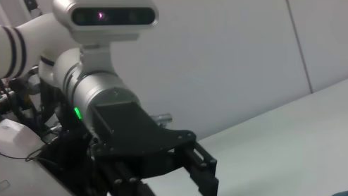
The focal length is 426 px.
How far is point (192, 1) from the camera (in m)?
0.735
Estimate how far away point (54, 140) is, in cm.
170.8
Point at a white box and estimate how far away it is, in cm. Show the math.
Location: (10, 137)
Edges: (1, 153), (27, 127)
Size in pixels = √((27 − 1)² + (153 − 127)²) = 37 px
Real size ≈ 14.0 cm
Depth = focal length × real size ÷ size in pixels = 426 × 14.0 ÷ 37 = 161.2 cm
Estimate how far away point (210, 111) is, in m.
0.798
